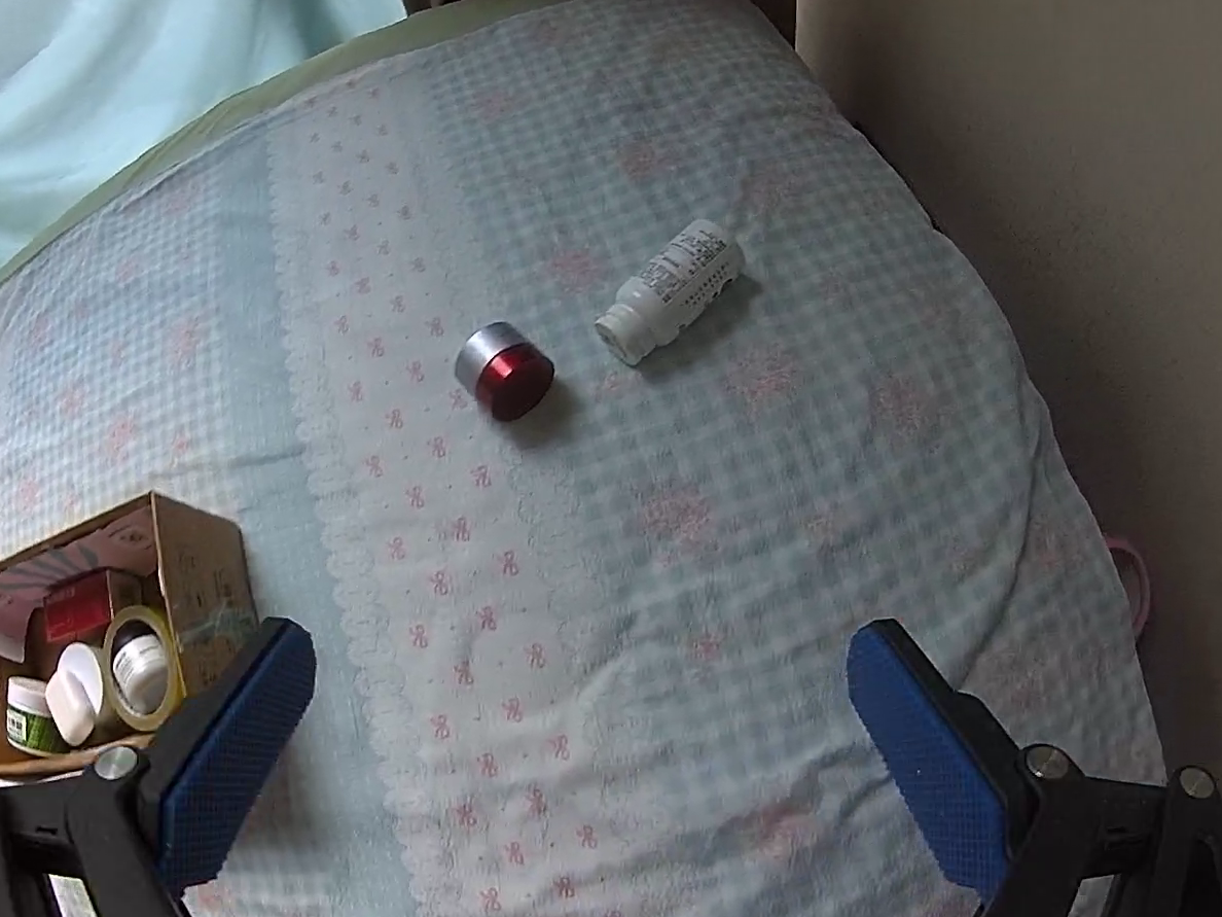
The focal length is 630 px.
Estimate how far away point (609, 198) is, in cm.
46.9
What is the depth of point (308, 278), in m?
0.49
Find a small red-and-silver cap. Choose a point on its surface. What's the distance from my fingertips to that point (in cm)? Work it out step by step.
Where the fingertips would meet: pixel (580, 621), depth ~ 12.9 cm
Small red-and-silver cap: pixel (504, 372), depth ~ 38.9 cm
Forward = object depth - fingertip depth = 38.9 - 12.9 = 26.0 cm
Right of the fingertips ~ -4.5 cm
Down from the fingertips ~ -8.3 cm
Straight-line distance = sqrt(forward**2 + right**2 + down**2) = sqrt(26.0**2 + (-4.5)**2 + (-8.3)**2) = 27.7 cm
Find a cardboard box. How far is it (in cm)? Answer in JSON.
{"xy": [184, 553], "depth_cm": 35.5}
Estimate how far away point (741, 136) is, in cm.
47.2
